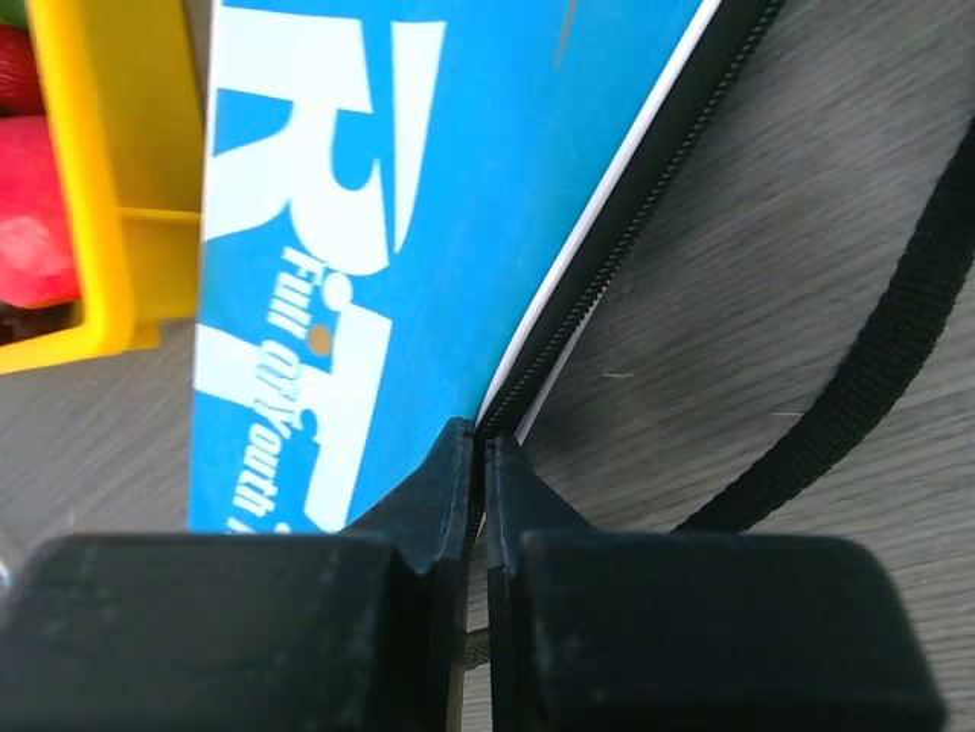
Looking at this frame, should the TCP go left to align with the black strap at (895, 342)?
1) No 2) Yes
1
